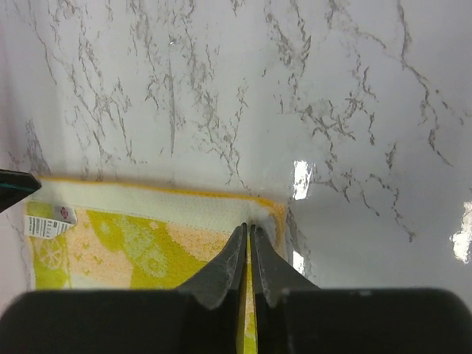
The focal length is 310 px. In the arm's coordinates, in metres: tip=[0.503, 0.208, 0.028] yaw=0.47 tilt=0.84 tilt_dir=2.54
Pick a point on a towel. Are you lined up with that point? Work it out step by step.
Towel: pixel (136, 237)
Going straight down, the gripper lands at: (259, 228)
Offset right in the image ≈ -0.089 m
Offset up in the image ≈ -0.016 m
Image right, in the arm's axes = (cos(yaw), sin(yaw)) = (cos(0.47), sin(0.47)) = (0.892, 0.453)
Image up, in the arm's axes = (-sin(yaw), cos(yaw)) = (-0.453, 0.892)
Move = offset right × image right + offset up × image up = -0.089 × (0.892, 0.453) + (-0.016) × (-0.453, 0.892) = (-0.072, -0.055) m
New position = tip + move = (0.503, 0.208) + (-0.072, -0.055) = (0.431, 0.153) m
Length of the move = √((-0.072)² + (-0.055)²) = 0.091 m
Lined up (within 0.02 m)? 0.091 ≥ 0.02, so no
